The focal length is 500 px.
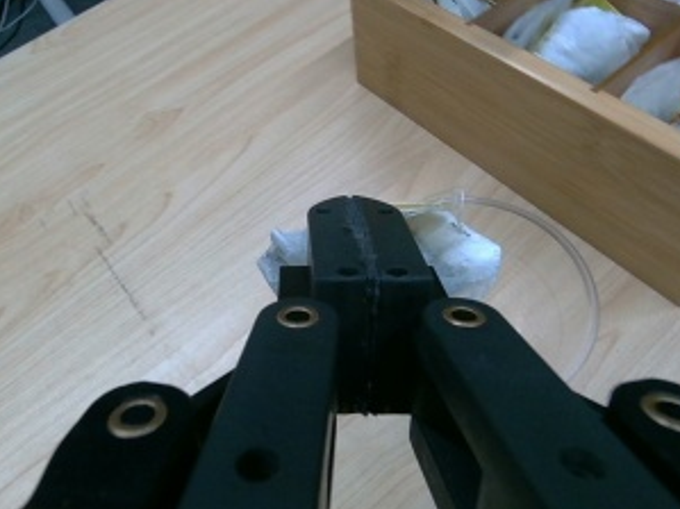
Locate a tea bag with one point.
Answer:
(449, 246)

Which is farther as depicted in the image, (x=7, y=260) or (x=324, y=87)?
(x=324, y=87)

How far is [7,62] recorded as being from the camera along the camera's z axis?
1.319 ft

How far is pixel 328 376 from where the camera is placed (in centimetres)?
6.6

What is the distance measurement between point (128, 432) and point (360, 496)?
0.572 feet

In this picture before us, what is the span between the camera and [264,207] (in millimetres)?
291

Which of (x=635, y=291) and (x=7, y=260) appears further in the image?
(x=7, y=260)

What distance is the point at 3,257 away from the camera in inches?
11.55

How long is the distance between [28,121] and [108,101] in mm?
63

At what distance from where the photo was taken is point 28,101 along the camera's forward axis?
371 millimetres

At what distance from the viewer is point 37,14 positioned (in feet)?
5.624

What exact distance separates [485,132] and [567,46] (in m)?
0.054

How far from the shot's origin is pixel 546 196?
0.852ft

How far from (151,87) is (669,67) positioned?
1.058 ft

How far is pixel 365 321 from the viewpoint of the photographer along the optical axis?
3.53 inches

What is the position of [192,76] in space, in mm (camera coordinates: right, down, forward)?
(-111, -134, 363)

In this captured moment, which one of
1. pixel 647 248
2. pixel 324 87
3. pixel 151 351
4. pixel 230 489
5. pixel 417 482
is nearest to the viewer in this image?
pixel 230 489

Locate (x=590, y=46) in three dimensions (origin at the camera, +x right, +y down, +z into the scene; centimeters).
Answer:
(11.9, -9.9, 23.9)
